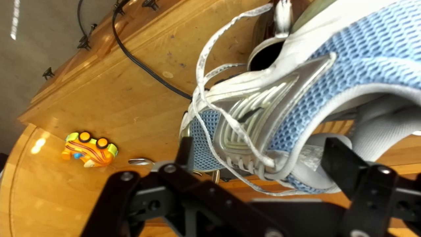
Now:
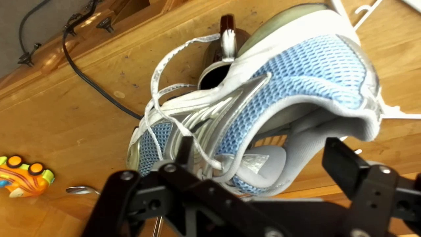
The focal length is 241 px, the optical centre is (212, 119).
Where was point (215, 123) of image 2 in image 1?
[267, 114]
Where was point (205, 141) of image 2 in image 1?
[255, 133]
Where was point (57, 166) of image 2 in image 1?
[119, 141]
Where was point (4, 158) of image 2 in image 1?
[76, 133]
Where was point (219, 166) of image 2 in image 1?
[271, 164]
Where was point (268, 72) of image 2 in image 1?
[332, 52]
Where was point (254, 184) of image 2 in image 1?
[312, 185]
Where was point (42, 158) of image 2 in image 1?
[106, 134]
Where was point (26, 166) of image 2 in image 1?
[94, 141]
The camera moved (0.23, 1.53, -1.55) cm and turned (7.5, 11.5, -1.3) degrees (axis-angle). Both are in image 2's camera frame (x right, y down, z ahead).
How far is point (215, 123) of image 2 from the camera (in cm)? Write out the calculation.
Same point in image 1: (267, 114)
Lens distortion: small
Without the rotation = (267, 114) rotated by (-7.5, -11.5, 1.3) degrees = (218, 146)
Disparity in y = 146 - 123 = 23 px
Pixels from centre = 146 - 119 = 27 px
Depth = (focal length × move down - pixels from centre × move ahead) / disparity = (241 × 1.53 - 27 × (-1.55)) / 23 = (368.73 - (-41.85)) / 23 = 410.58 / 23 = 17.9 cm
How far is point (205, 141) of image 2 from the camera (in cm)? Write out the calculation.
Same point in image 1: (255, 133)
Lens distortion: small
Without the rotation = (255, 133) rotated by (-7.5, -11.5, 1.3) degrees = (206, 165)
Disparity in y = 165 - 141 = 24 px
Pixels from centre = 165 - 119 = 46 px
Depth = (focal length × move down - pixels from centre × move ahead) / disparity = (241 × 1.53 - 46 × (-1.55)) / 24 = (368.73 - (-71.3)) / 24 = 440.03 / 24 = 18.3 cm
